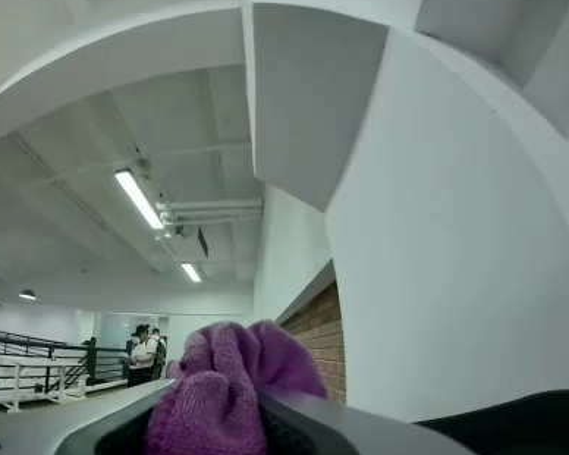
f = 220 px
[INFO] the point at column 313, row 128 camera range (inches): 17.2
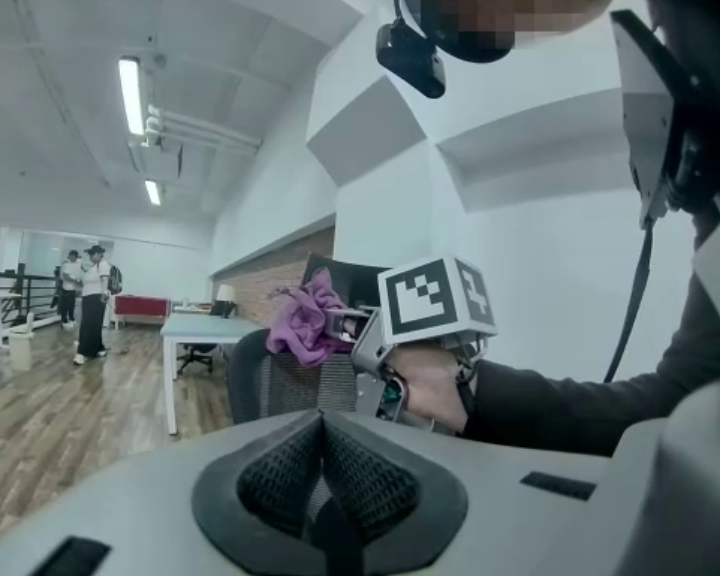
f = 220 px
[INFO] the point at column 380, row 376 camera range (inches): 7.3
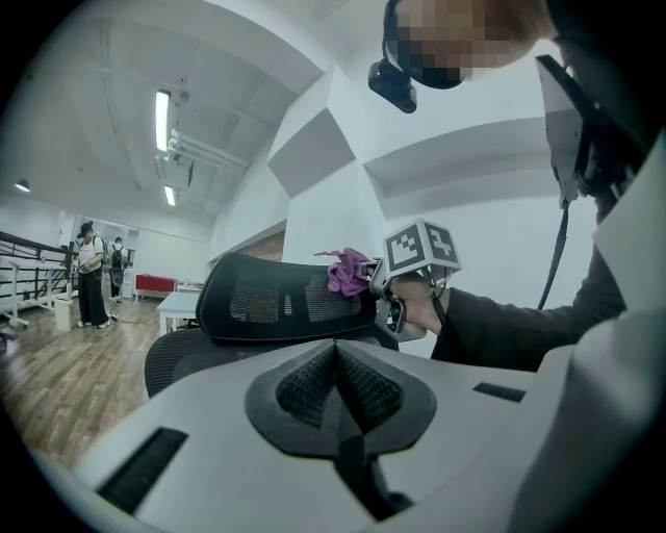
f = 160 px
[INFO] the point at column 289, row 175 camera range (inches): 25.9
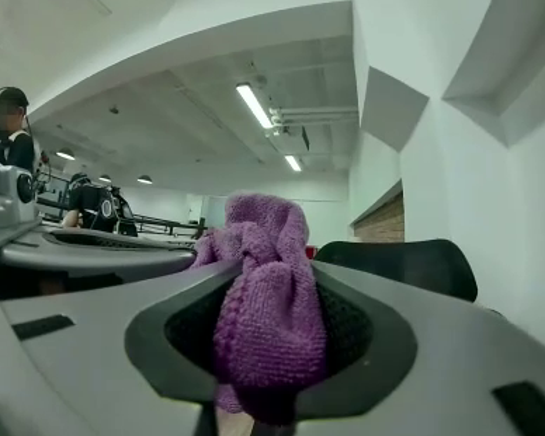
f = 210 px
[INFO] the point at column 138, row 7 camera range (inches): 47.8
